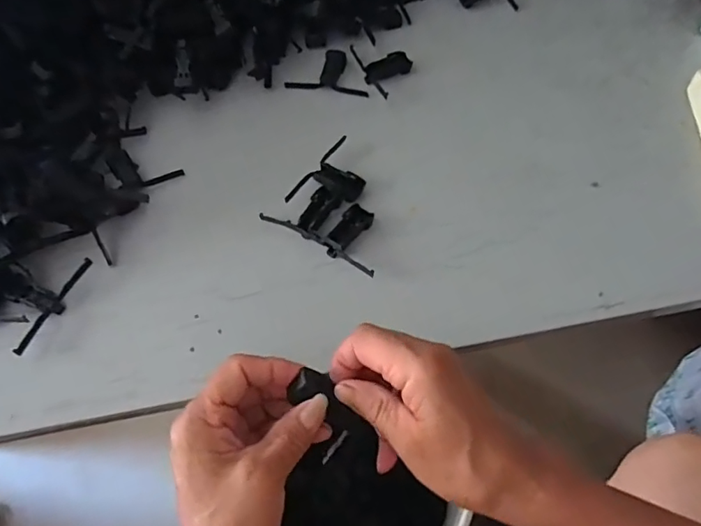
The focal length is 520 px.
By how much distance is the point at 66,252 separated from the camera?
42.1 centimetres

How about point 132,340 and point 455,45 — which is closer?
point 132,340

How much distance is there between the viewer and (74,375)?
377 millimetres

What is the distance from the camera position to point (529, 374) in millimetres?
846

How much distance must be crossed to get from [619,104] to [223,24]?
379 millimetres

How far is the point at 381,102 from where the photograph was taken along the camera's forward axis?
49.7cm

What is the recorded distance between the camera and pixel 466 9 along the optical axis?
572 millimetres

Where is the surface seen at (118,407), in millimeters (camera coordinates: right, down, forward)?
(-164, 102, 364)

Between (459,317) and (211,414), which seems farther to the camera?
(459,317)

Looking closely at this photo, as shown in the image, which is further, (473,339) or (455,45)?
(455,45)

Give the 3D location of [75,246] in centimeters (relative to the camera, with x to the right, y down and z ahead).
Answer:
(-22.6, -1.3, 42.4)

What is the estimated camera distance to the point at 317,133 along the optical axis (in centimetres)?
47.9

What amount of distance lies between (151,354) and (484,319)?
0.819ft

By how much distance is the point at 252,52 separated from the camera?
496 mm

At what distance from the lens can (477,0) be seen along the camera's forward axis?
0.574 meters

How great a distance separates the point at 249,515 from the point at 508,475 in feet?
0.412

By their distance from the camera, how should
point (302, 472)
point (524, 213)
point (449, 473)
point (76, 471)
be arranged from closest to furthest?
point (449, 473)
point (524, 213)
point (302, 472)
point (76, 471)

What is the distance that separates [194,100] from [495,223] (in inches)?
12.54

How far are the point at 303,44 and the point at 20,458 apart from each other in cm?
84.8

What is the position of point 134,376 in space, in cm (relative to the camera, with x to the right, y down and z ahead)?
(-15.8, 8.3, 37.7)

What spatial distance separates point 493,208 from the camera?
0.426 meters

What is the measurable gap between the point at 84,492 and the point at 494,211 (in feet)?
2.816

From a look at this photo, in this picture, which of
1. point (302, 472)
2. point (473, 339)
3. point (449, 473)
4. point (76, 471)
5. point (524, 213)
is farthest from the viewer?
point (76, 471)
